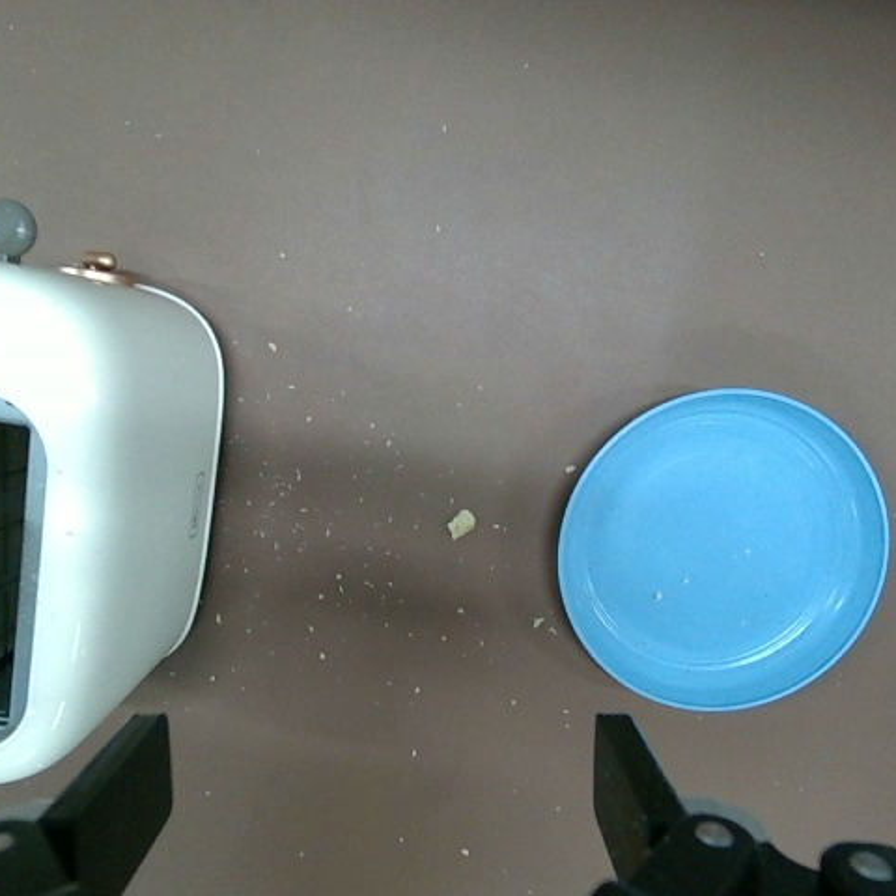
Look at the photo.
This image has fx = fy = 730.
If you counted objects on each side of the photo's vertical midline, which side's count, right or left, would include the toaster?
left
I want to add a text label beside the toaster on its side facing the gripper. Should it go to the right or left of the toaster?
right
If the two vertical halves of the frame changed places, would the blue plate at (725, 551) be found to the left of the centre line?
yes
